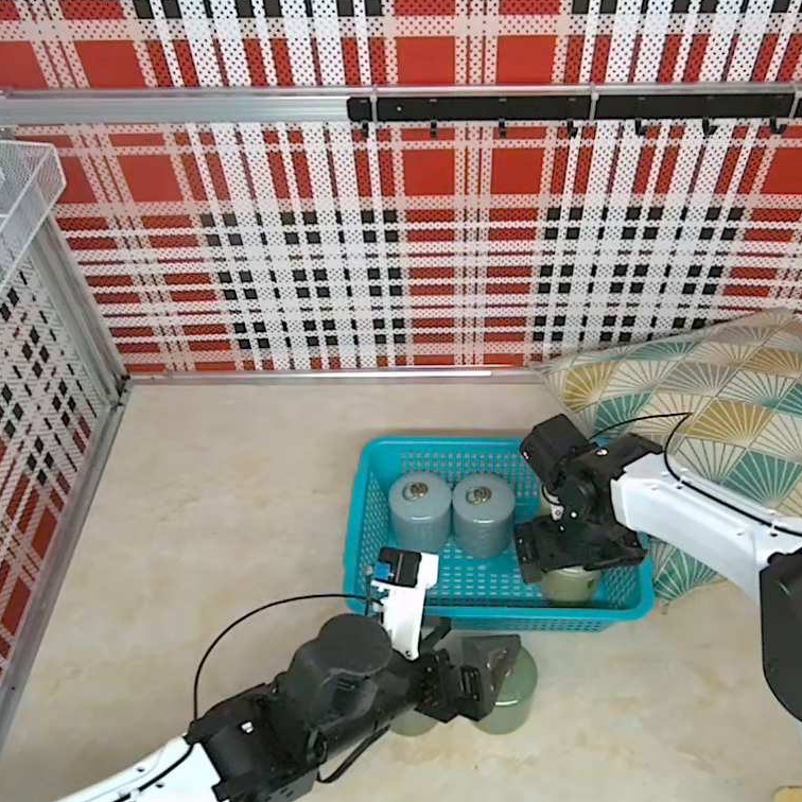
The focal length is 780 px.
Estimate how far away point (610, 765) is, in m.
0.862
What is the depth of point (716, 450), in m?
0.926
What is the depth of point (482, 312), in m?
1.223
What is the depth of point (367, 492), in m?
0.984
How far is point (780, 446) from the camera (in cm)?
93.9
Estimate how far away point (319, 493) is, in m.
1.113
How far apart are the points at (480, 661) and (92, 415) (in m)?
0.878
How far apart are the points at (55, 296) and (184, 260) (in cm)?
18.5
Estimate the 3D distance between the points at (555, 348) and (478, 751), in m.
0.663
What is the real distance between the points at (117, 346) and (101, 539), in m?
0.342
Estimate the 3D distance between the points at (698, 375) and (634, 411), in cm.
10.0
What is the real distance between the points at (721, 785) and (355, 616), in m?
0.505
